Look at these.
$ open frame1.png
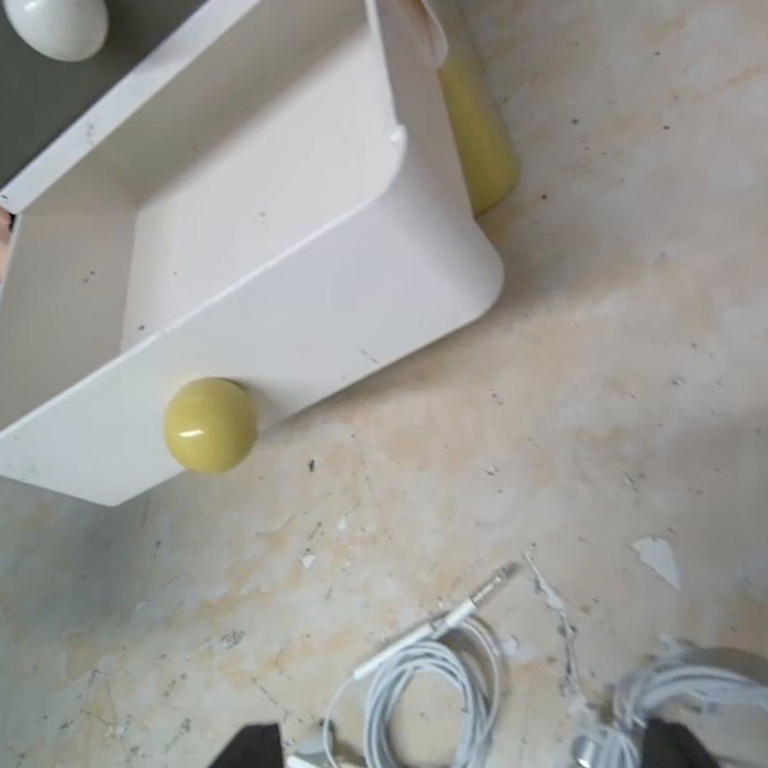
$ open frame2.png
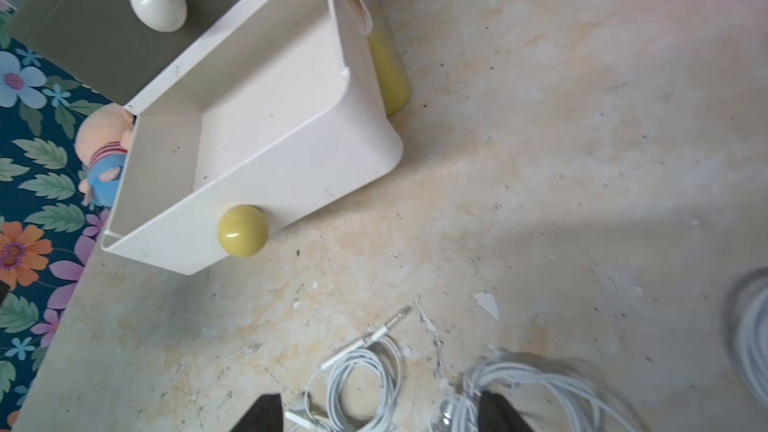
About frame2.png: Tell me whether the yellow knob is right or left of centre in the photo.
left

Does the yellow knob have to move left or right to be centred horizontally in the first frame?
right

